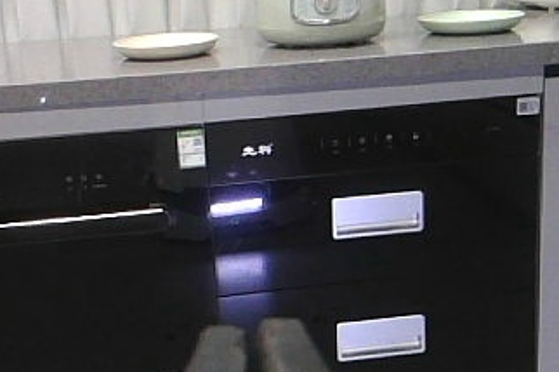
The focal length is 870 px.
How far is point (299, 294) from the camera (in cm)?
153.8
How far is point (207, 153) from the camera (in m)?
1.445
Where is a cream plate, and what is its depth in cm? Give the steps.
Pixel: (150, 46)
Endpoints: (113, 46), (212, 46)
Span in the image = 212 - 113 = 99 px
Actual span ≈ 17.6 cm
Depth = focal length * actual span / span in the image = 870 * 17.6 / 99 = 154.7 cm
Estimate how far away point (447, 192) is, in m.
1.521
